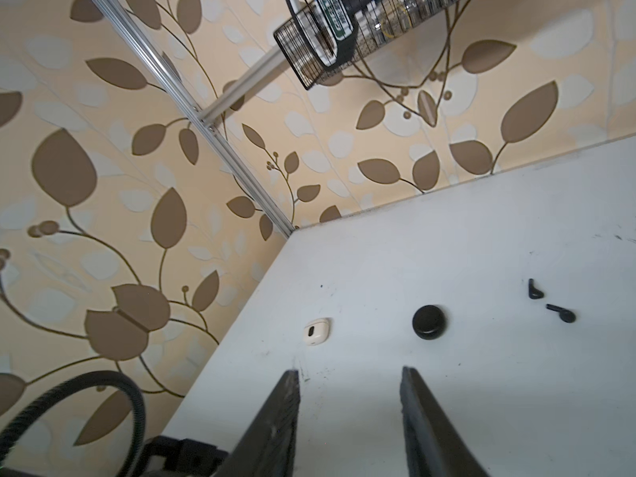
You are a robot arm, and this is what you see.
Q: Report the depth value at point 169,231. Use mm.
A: Maybe 745mm.
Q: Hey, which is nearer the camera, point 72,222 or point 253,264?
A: Point 72,222 is nearer.
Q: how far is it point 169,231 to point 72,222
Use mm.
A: Roughly 178mm.
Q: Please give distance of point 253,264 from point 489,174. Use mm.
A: Approximately 720mm.
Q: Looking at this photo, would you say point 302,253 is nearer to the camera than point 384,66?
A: No
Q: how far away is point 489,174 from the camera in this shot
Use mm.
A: It's about 559mm away.
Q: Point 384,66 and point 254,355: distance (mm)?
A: I get 625mm.
